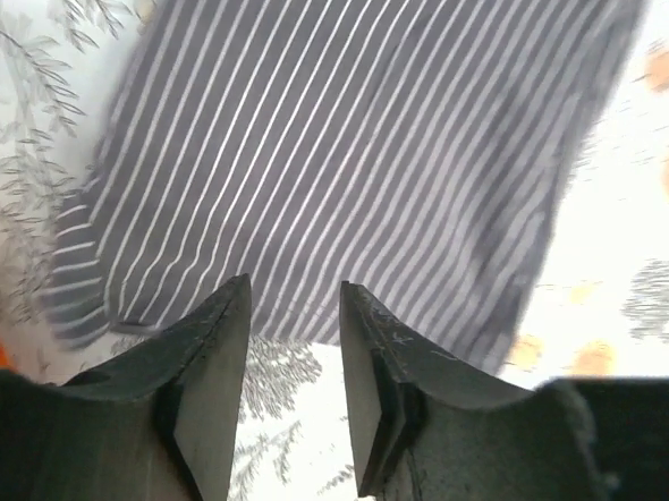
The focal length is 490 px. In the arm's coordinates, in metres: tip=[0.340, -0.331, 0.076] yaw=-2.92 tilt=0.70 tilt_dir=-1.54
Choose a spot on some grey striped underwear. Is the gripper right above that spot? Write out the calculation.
Grey striped underwear: at (361, 99)
Spot straight below the gripper: (275, 254)
Offset right in the image ~ 0.033 m
Offset up in the image ~ 0.062 m
Image right, in the arm's axes = (cos(yaw), sin(yaw)) = (cos(-2.92), sin(-2.92)) = (-0.976, -0.220)
Image up, in the arm's axes = (-sin(yaw), cos(yaw)) = (0.220, -0.976)
Move = offset right * image right + offset up * image up = 0.033 * (-0.976, -0.220) + 0.062 * (0.220, -0.976) = (-0.019, -0.068) m
New position = tip + move = (0.340, -0.331) + (-0.019, -0.068) = (0.321, -0.399) m
Distance to move = sqrt((-0.019)**2 + (-0.068)**2) = 0.071 m
Lined up (within 0.02 m)? 0.071 >= 0.02, so no
